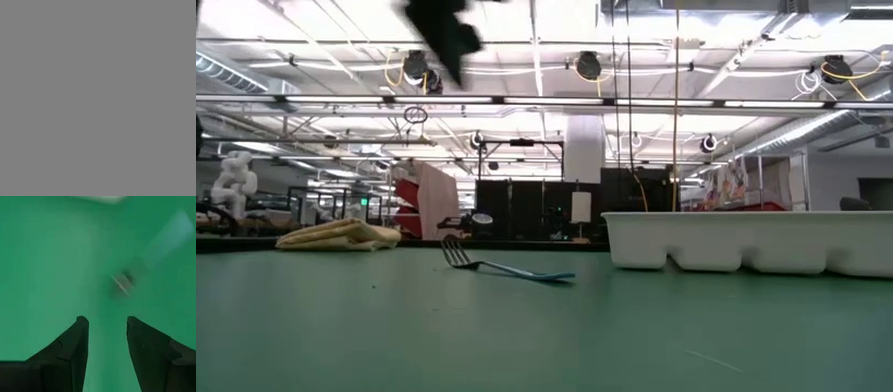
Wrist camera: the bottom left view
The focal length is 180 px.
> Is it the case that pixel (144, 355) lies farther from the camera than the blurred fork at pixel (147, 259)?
No.
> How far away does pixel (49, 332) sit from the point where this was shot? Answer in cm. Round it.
29 cm.
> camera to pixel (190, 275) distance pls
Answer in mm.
288 mm.
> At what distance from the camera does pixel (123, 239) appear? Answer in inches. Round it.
11 in.
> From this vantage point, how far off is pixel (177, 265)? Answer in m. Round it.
0.29 m.
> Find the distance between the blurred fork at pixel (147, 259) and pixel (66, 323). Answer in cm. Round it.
17 cm.
